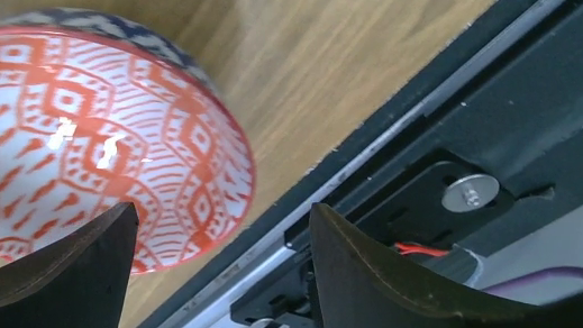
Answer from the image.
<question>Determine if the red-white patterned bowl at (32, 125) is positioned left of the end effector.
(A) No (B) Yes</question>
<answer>(B) Yes</answer>
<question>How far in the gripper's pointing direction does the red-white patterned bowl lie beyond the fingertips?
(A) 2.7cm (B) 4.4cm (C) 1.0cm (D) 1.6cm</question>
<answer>(B) 4.4cm</answer>
